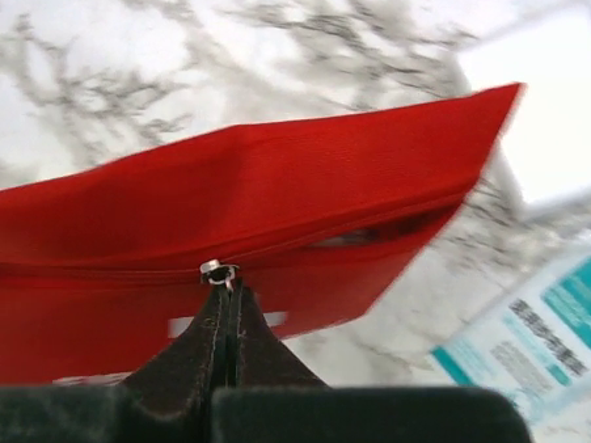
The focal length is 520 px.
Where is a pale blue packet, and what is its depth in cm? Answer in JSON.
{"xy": [556, 334], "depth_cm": 25.3}
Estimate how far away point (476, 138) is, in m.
0.153
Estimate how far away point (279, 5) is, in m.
0.322
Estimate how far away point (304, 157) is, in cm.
14.2
